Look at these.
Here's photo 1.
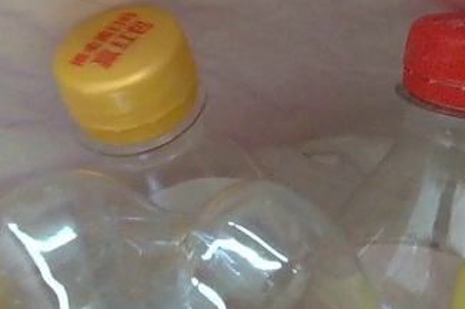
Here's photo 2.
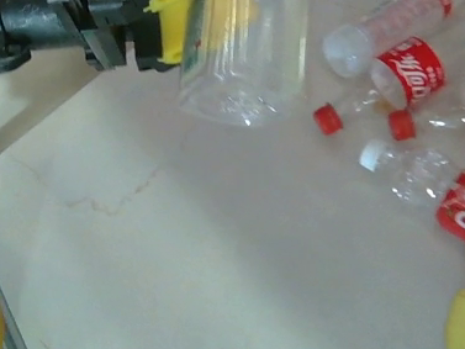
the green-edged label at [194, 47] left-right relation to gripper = left
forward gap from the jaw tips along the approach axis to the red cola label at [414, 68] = 38.8 centimetres
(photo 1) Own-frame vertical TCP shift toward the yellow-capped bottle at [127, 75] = up
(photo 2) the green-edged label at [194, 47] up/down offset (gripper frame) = up 0.6 centimetres
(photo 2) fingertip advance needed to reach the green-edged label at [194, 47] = 16.4 centimetres
